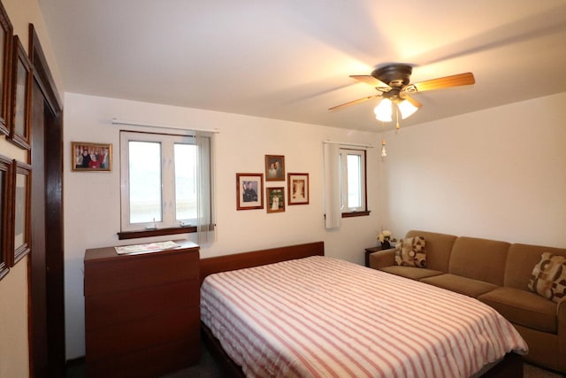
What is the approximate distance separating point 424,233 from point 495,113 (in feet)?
5.49

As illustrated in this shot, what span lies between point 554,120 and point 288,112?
274cm

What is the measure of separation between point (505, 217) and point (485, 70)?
195cm

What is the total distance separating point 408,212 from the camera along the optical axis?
450cm

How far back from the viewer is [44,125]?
2211mm

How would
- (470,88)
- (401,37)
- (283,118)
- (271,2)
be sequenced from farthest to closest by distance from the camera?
(283,118) → (470,88) → (401,37) → (271,2)

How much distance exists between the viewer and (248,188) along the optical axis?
3600mm

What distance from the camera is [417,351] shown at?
159 centimetres

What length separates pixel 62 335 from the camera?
247cm

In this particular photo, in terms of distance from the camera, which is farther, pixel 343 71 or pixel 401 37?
pixel 343 71

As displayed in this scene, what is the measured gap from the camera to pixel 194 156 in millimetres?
3273

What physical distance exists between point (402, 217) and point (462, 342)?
294 cm

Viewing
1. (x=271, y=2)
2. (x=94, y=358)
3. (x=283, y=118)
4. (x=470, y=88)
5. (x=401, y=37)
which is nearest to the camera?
(x=271, y=2)

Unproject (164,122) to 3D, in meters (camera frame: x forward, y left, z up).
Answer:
(3.09, 1.23, 0.68)

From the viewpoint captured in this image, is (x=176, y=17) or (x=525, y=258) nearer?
(x=176, y=17)

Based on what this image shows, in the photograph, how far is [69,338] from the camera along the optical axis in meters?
2.65

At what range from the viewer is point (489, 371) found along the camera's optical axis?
1.94 meters

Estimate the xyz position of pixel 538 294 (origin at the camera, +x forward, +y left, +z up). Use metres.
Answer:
(2.77, -2.36, -0.97)

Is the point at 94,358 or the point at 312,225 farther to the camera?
the point at 312,225

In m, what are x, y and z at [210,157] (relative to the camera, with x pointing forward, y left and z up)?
(3.24, 0.79, 0.34)

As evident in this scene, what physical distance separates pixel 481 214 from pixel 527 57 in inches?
82.6

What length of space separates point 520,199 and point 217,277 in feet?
11.2

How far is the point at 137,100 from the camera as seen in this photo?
2951mm
